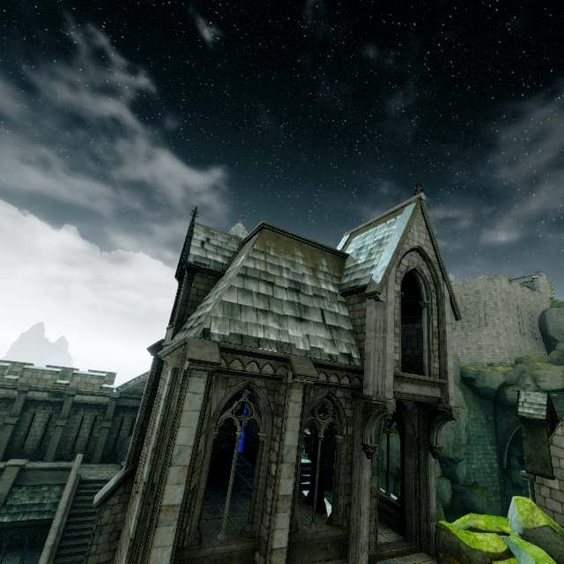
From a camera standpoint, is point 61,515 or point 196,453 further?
point 61,515

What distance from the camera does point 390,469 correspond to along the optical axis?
26062 millimetres

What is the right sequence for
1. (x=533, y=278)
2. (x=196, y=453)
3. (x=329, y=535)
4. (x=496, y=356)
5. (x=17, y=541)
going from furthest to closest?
1. (x=533, y=278)
2. (x=496, y=356)
3. (x=17, y=541)
4. (x=329, y=535)
5. (x=196, y=453)

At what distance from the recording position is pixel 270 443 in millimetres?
9133

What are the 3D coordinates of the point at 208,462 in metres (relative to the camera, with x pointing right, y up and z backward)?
(-2.14, -5.25, -8.21)

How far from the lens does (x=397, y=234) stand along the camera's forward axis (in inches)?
504

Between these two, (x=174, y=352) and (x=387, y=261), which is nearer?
(x=174, y=352)

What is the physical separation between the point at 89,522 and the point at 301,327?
18.3 metres

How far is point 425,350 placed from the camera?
12.4m

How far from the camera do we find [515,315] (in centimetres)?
3838

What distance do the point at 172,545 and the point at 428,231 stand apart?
1477cm

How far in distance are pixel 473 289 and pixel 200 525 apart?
43250mm

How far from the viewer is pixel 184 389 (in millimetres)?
7762

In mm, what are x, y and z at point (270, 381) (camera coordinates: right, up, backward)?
(-400, -3337, -9492)

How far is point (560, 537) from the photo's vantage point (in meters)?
10.5

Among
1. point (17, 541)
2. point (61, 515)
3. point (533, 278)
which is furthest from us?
point (533, 278)

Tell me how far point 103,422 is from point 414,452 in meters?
21.8

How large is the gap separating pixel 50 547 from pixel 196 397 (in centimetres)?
1531

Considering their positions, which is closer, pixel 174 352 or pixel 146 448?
pixel 174 352

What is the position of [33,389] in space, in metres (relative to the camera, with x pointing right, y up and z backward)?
(-17.78, -7.65, -20.14)

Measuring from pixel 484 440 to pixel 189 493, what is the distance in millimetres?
36208

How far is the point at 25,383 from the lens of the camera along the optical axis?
2011 cm

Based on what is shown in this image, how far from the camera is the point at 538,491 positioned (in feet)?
40.2
